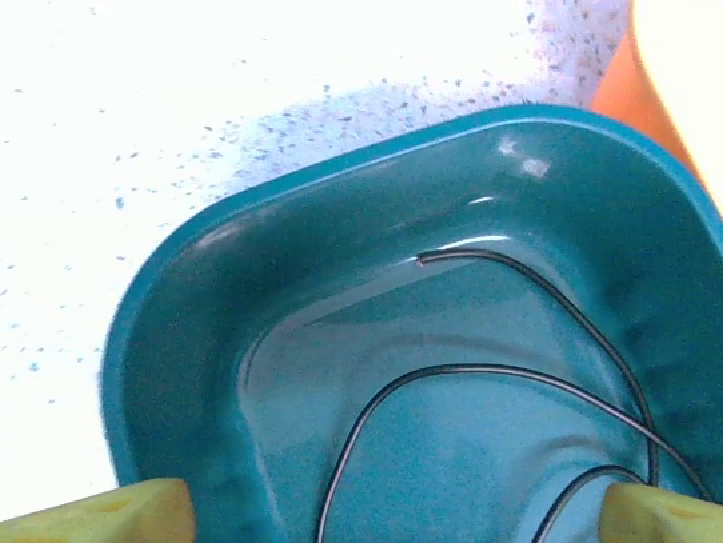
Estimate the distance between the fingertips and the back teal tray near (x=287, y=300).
108 millimeters
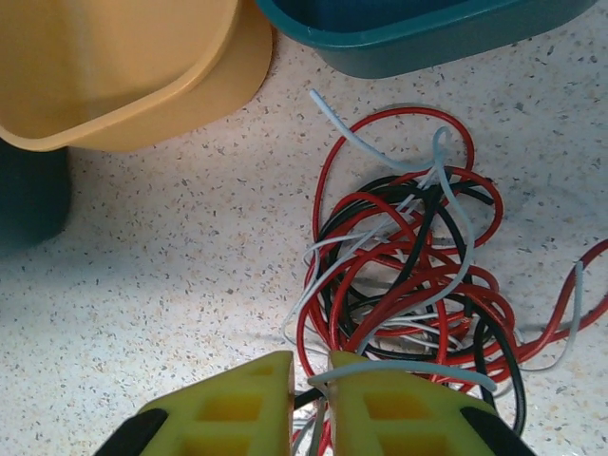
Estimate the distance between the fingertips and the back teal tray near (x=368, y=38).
113 millimeters
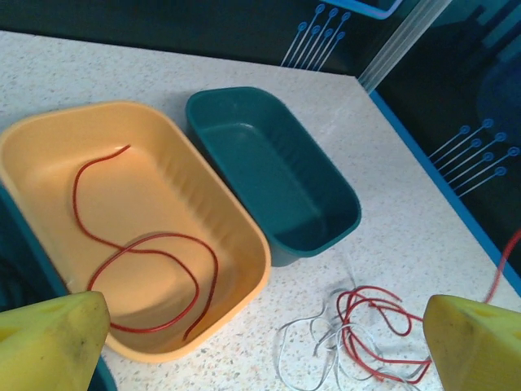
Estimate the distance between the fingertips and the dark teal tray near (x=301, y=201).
368 millimeters
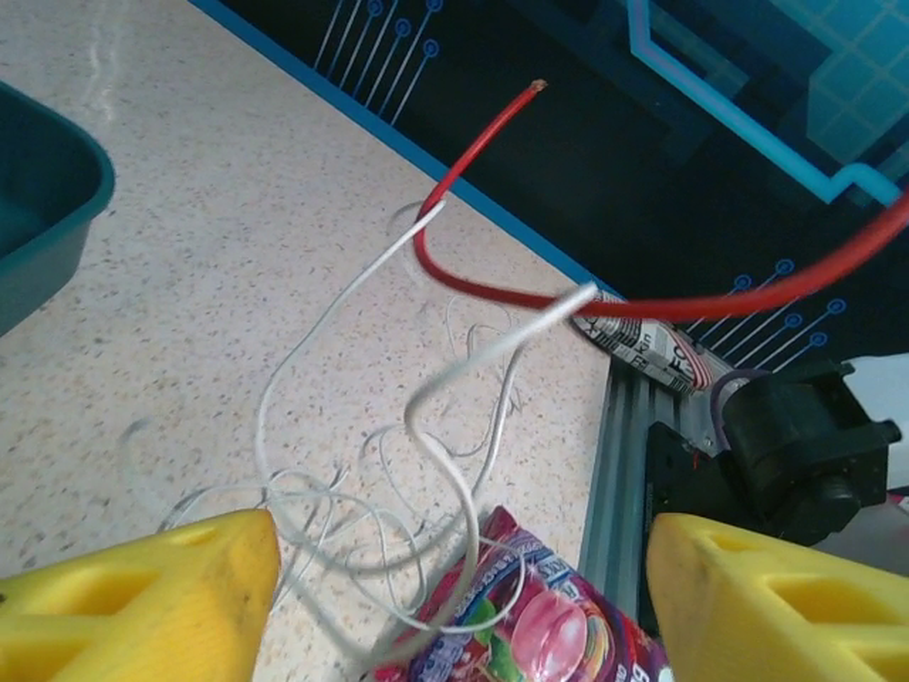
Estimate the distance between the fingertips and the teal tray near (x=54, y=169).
298 millimeters
